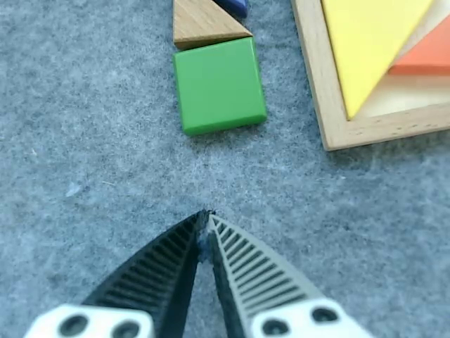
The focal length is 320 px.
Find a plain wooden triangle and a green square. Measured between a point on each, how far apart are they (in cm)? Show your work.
Plain wooden triangle: pixel (207, 24), depth ≈ 13.2 cm
Green square: pixel (219, 85), depth ≈ 12.9 cm
Offset across the image ≈ 2.6 cm
Depth offset = 13.2 − 12.9 = 0.3 cm
Total distance = √(offset across the image² + depth offset²) = √(2.6² + 0.3²) = 2.6 cm
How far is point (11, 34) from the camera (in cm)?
15.4
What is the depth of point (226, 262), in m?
0.097
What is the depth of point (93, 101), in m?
0.145
